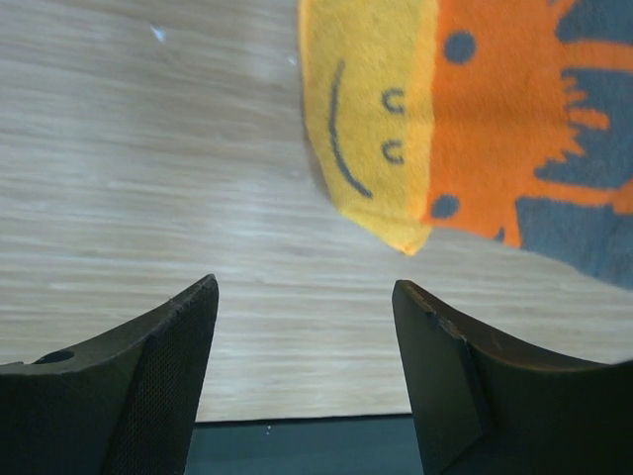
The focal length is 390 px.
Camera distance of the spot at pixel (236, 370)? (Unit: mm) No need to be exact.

286 mm

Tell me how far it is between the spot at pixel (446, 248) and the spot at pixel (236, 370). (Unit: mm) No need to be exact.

177 mm

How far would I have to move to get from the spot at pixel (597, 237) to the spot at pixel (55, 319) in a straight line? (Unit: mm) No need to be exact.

377 mm

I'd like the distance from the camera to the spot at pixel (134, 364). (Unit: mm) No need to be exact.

78 mm

